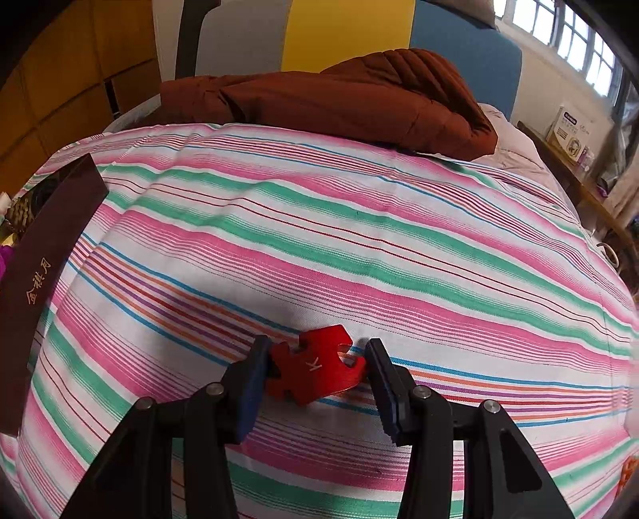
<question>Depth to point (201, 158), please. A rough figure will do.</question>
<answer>About 21 centimetres.</answer>
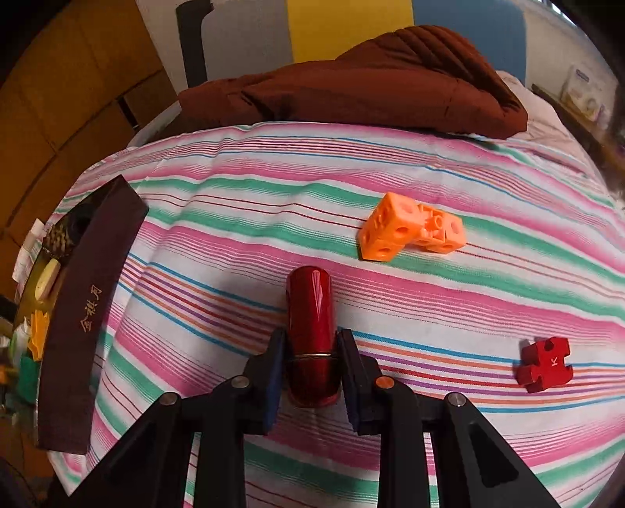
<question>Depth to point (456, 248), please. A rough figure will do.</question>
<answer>About 13 centimetres.</answer>
